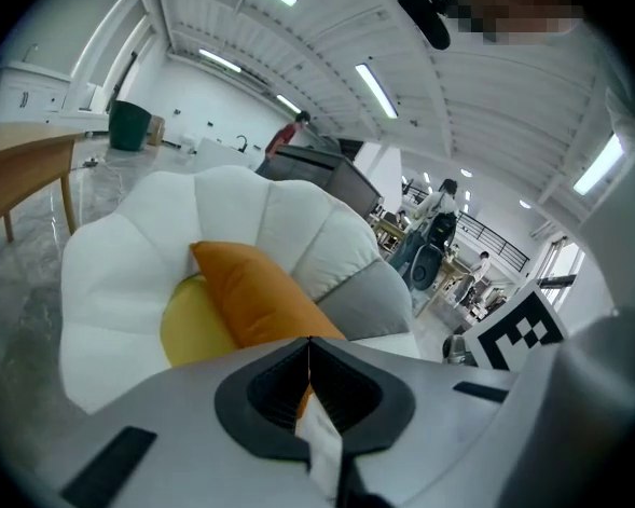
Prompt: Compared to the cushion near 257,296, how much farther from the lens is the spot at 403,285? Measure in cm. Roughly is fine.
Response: 26 cm.

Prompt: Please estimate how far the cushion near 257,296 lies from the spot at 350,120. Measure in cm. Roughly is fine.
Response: 522 cm.

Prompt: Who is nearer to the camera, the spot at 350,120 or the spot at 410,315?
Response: The spot at 410,315.

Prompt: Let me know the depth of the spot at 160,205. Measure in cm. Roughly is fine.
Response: 26 cm.

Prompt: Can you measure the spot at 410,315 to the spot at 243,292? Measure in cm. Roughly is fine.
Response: 47 cm.

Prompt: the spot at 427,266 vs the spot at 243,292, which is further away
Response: The spot at 427,266.

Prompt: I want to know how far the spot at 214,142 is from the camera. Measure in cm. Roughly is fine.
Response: 168 cm.

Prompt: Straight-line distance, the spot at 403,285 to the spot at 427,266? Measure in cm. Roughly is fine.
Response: 131 cm.

